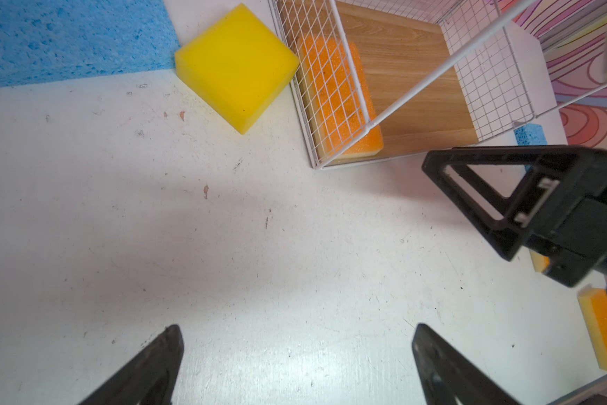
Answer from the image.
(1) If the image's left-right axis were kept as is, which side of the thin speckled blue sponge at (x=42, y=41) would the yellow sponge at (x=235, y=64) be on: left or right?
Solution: right
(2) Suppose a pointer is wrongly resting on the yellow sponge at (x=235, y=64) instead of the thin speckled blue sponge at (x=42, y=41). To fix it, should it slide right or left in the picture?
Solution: left
